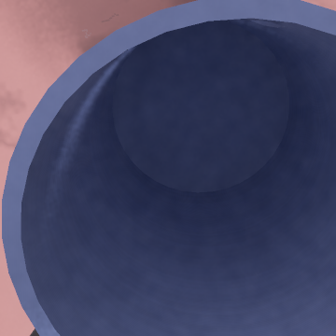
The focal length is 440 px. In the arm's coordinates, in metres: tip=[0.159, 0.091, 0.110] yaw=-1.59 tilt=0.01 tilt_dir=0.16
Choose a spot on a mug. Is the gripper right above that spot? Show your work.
Mug: pixel (240, 184)
Going straight down, the gripper lands at: (199, 191)
Error right in the picture ≈ 0.016 m
Error up in the picture ≈ 0.005 m
Picture right, in the arm's axes = (cos(yaw), sin(yaw)) = (cos(-1.59), sin(-1.59)) = (-0.019, -1.000)
Picture up, in the arm's axes = (-sin(yaw), cos(yaw)) = (1.000, -0.019)
Move = error right × picture right + error up × picture up = 0.016 × (-0.019, -1.000) + 0.005 × (1.000, -0.019) = (0.005, -0.016) m
Goal = tip + move = (0.159, 0.091) + (0.005, -0.016) = (0.164, 0.075) m
Distance to move = √(0.005² + (-0.016)²) = 0.017 m
Lined up (within 0.02 m)? 0.017 < 0.02, so yes
